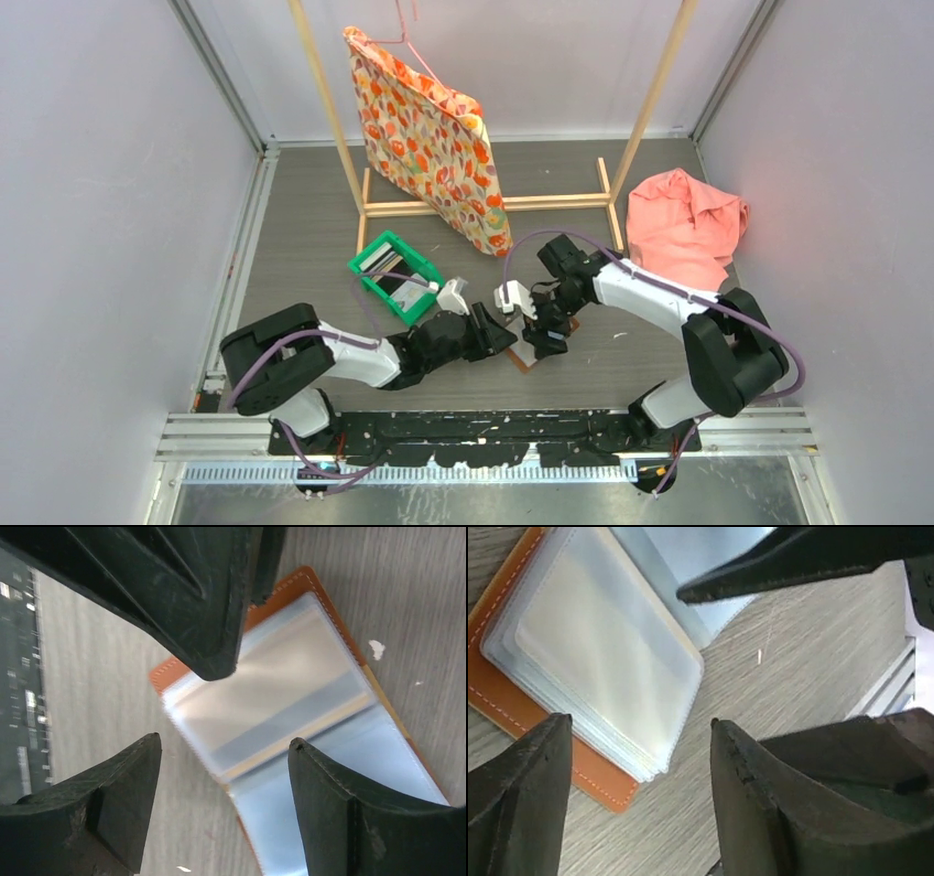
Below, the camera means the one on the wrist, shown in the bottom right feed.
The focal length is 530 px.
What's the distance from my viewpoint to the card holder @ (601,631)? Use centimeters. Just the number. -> 17.6
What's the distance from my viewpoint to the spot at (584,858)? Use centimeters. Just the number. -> 20.3
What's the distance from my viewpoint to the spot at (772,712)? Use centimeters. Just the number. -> 33.2
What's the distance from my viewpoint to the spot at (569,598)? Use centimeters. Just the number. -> 16.2
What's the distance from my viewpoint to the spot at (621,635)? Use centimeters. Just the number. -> 18.4
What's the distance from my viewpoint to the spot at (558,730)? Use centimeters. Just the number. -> 13.1
